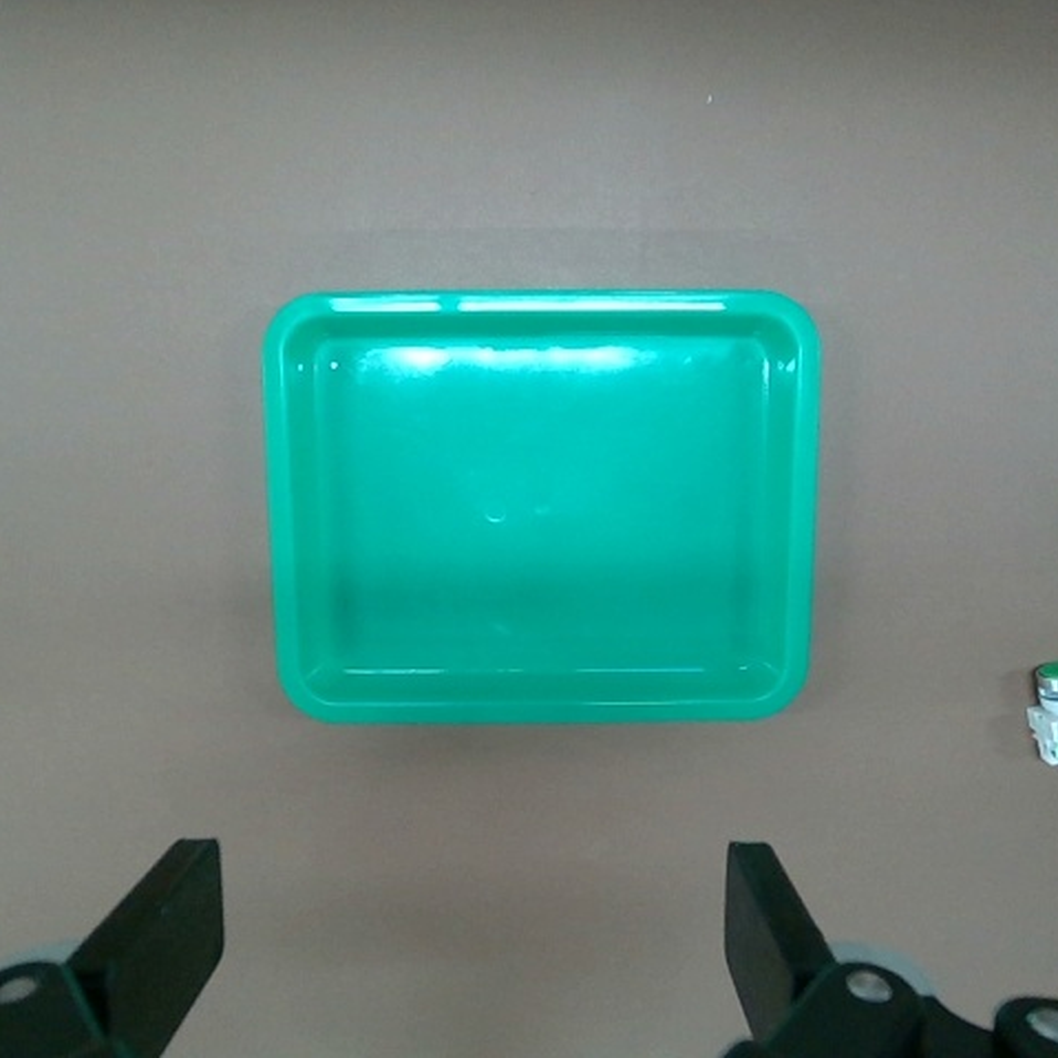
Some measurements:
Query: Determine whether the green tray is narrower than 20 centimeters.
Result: no
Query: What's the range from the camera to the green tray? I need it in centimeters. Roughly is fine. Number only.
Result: 55
